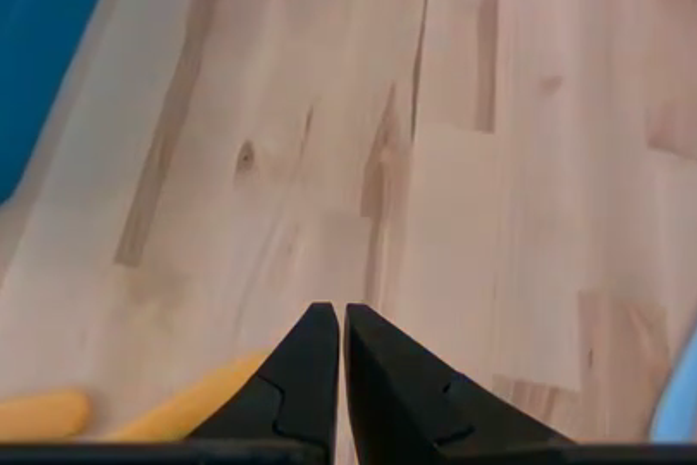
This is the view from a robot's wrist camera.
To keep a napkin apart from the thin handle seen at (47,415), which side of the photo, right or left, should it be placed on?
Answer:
Right.
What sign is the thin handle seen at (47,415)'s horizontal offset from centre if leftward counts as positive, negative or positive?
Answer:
Positive.
